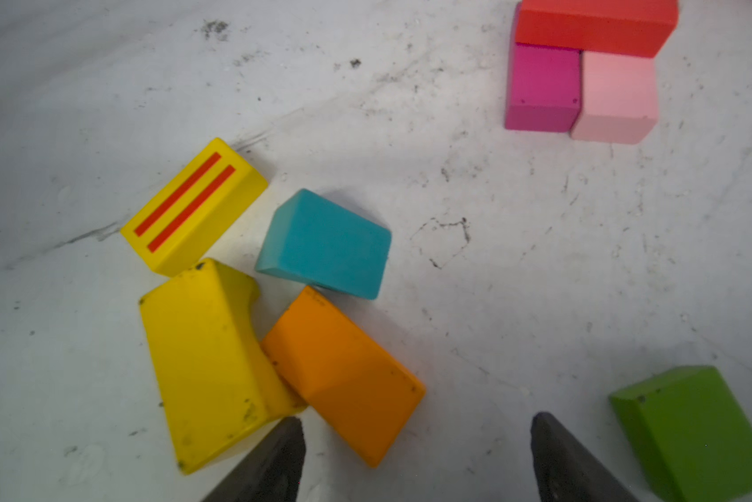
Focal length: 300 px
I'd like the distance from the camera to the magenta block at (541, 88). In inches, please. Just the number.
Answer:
5
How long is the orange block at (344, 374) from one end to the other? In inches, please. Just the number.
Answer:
2
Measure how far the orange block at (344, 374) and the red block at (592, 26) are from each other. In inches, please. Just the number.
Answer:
6
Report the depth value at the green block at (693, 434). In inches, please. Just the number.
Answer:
3
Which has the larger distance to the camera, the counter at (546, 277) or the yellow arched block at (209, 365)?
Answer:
counter
